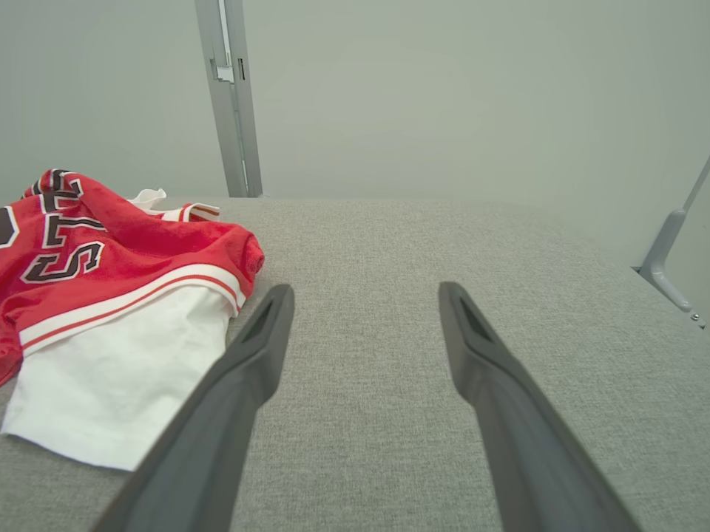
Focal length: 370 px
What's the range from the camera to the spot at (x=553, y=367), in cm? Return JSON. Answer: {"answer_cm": 24.5}
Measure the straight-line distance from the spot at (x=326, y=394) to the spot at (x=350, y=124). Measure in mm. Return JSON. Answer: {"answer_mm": 611}
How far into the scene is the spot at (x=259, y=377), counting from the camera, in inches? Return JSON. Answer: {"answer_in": 3.2}
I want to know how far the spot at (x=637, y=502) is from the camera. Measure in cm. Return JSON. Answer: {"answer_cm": 17.9}
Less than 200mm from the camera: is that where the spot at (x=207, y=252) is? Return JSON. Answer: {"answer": false}
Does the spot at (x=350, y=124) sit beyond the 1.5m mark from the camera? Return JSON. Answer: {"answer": false}
